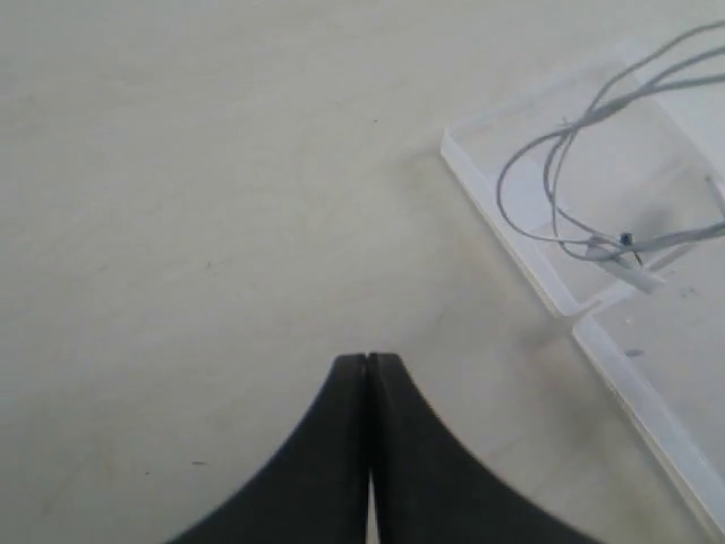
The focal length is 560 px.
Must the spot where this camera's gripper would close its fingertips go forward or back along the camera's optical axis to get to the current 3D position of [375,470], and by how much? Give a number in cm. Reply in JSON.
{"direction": "back", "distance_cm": 1.8}

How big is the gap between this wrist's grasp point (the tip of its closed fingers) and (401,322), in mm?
102

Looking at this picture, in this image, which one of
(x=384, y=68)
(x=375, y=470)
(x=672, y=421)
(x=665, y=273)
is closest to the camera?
(x=375, y=470)

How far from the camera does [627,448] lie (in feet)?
0.682

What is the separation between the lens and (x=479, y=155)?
0.826 feet

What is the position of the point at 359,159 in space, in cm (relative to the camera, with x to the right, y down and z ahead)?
(0.0, -3.9, 24.8)

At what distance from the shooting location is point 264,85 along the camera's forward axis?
0.260 metres

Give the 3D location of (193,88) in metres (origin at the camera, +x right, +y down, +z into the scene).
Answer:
(-0.077, -0.072, 0.257)

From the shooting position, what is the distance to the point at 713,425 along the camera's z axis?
0.698 ft

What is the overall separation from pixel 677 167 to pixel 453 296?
0.124m

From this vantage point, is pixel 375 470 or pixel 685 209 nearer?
pixel 375 470

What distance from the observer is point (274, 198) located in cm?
23.8

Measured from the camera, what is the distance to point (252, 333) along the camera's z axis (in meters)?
0.215

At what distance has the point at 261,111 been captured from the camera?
0.834 feet

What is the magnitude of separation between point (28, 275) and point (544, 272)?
205 mm

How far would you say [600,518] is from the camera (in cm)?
19.8

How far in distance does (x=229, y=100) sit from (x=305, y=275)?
0.092 meters

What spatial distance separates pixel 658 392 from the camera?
216mm

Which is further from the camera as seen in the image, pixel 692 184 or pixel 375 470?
pixel 692 184

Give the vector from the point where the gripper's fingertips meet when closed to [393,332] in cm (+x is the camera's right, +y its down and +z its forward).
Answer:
(1.1, 0.2, 9.9)

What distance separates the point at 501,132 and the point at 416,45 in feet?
0.200

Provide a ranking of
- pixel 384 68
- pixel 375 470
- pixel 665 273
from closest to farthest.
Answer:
pixel 375 470 < pixel 665 273 < pixel 384 68

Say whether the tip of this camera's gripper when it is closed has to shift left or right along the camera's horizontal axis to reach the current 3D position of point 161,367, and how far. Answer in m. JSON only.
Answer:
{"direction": "left", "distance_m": 0.076}

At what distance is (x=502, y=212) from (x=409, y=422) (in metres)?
0.169

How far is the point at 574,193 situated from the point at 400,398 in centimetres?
18.4

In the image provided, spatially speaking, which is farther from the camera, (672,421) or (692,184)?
(692,184)

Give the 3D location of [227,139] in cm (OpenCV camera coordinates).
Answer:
(-5.9, -4.7, 24.7)
